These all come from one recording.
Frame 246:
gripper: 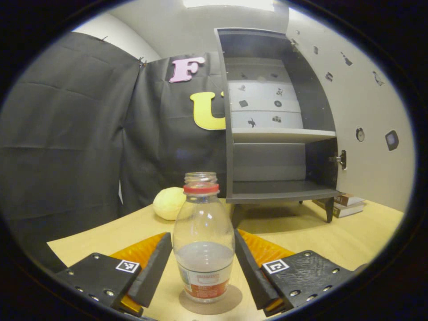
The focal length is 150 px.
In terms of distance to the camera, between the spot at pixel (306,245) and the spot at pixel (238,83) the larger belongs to the spot at pixel (238,83).
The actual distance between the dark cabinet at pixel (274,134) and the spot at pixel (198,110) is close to 621 mm.
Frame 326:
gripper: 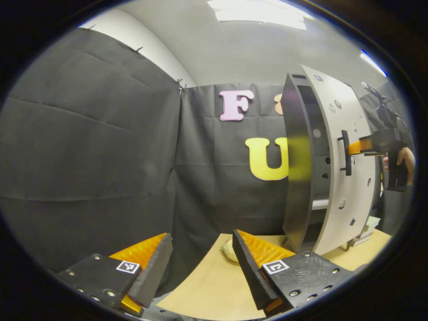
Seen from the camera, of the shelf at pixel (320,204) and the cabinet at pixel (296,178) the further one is the cabinet.
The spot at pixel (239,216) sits 922 mm from the camera.
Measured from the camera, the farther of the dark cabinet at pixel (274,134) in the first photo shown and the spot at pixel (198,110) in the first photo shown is the spot at pixel (198,110) in the first photo shown.
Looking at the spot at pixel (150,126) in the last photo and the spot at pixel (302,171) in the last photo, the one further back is the spot at pixel (150,126) in the last photo.
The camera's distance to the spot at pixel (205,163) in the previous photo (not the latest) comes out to 862 mm.
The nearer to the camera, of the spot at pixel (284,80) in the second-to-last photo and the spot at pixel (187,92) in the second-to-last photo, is the spot at pixel (284,80) in the second-to-last photo.
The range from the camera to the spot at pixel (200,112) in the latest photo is 1094 mm.
